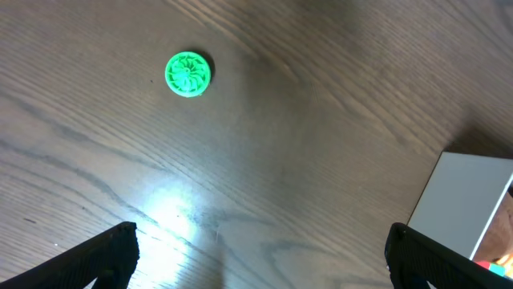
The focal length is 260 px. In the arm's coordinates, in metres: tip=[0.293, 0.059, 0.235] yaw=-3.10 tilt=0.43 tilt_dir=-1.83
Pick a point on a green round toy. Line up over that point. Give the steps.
Green round toy: at (188, 74)
Spot straight below the gripper: (231, 162)
Gap right in the picture: about -0.052 m
Gap up in the picture: about 0.106 m
Picture right, in the arm's axes = (cos(yaw), sin(yaw)) = (cos(-3.10), sin(-3.10)) = (-0.999, -0.042)
Picture up, in the arm's axes = (-sin(yaw), cos(yaw)) = (0.042, -0.999)
Move = gap right * picture right + gap up * picture up = -0.052 * (-0.999, -0.042) + 0.106 * (0.042, -0.999) = (0.056, -0.104) m
Target = tip + move = (0.293, 0.059) + (0.056, -0.104) = (0.349, -0.045) m
Length of the move = sqrt(0.056^2 + (-0.104)^2) = 0.118 m
Lined up before the move (within 0.02 m)? 0.118 >= 0.02, so no
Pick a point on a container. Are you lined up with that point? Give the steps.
Container: at (464, 204)
Spot straight below the gripper: (231, 162)
Gap right in the picture: about 0.271 m
Gap up in the picture: about -0.042 m
Picture right, in the arm's axes = (cos(yaw), sin(yaw)) = (cos(-3.10), sin(-3.10)) = (-0.999, -0.042)
Picture up, in the arm's axes = (-sin(yaw), cos(yaw)) = (0.042, -0.999)
Move = gap right * picture right + gap up * picture up = 0.271 * (-0.999, -0.042) + (-0.042) * (0.042, -0.999) = (-0.272, 0.031) m
Target = tip + move = (0.293, 0.059) + (-0.272, 0.031) = (0.021, 0.090) m
Length of the move = sqrt((-0.272)^2 + 0.031^2) = 0.274 m
Lined up (within 0.02 m)? 0.274 >= 0.02, so no
